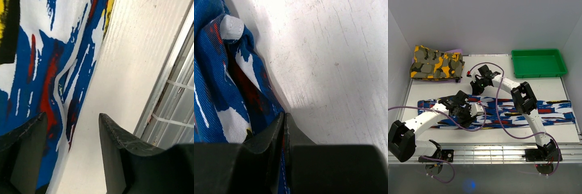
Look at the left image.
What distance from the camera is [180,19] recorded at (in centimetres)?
20.7

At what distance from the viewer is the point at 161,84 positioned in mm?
234

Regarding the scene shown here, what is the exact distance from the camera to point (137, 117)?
0.799 ft

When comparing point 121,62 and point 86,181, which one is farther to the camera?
point 86,181

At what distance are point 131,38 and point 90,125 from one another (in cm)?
11.8

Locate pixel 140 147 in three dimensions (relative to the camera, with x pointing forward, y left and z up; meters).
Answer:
(0.078, -0.019, -0.022)

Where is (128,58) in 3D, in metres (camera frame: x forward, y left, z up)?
(0.211, -0.036, 0.045)

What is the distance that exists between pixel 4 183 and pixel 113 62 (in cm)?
17.1

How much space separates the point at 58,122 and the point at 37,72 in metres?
0.065

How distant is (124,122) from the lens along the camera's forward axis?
0.243 m

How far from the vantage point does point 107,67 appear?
20.9cm

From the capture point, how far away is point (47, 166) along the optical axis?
0.724ft

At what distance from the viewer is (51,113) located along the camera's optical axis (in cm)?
20.4

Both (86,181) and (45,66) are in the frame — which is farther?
(86,181)

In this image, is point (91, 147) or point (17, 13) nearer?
point (17, 13)

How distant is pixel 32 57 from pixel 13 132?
108 millimetres

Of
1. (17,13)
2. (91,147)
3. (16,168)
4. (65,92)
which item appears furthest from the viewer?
(91,147)

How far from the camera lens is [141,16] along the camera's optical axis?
0.196 m

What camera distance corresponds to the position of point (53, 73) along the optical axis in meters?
0.189

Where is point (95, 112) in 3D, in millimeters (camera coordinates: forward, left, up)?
(228, 2, -20)

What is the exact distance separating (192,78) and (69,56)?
0.533 feet

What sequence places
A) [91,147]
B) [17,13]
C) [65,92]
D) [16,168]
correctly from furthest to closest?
[91,147] → [65,92] → [17,13] → [16,168]

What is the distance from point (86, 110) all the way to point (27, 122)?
4.47 inches
